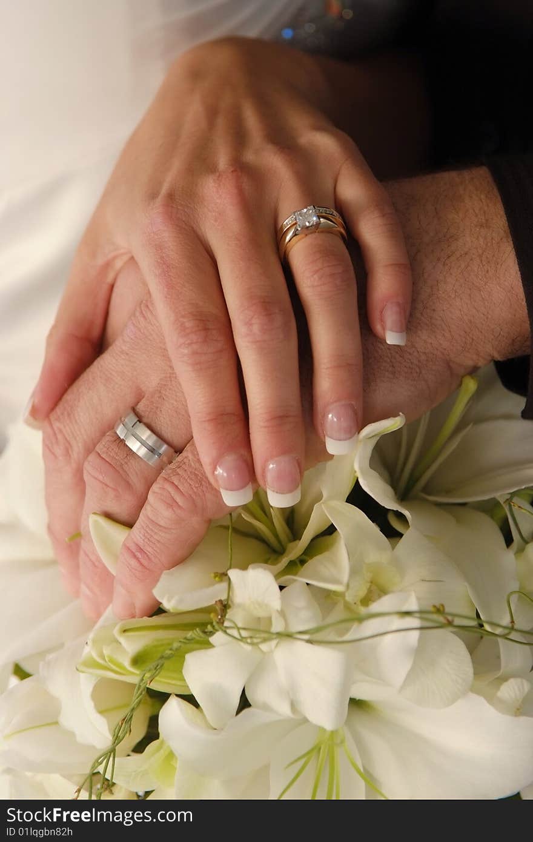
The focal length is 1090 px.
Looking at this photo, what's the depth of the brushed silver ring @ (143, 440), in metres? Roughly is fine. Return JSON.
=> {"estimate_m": 0.35}
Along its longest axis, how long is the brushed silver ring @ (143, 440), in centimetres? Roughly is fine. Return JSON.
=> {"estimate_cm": 2}
